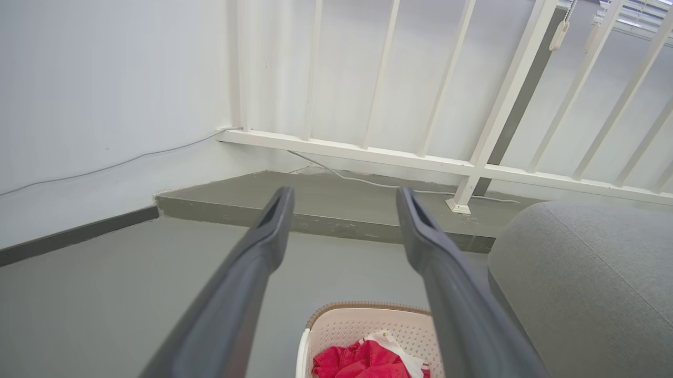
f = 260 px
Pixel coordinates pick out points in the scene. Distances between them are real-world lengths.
point x=602, y=205 to point x=368, y=224 dist: 22.2 inches
point x=377, y=143 camera depth: 41.8 inches
Distance (point x=377, y=143, point x=363, y=59): 12.8 inches
point x=90, y=201 depth: 25.3 inches
farther from camera (point x=602, y=205 vs point x=363, y=59): point x=363, y=59
dist point x=594, y=179 to point x=90, y=201: 64.5 inches
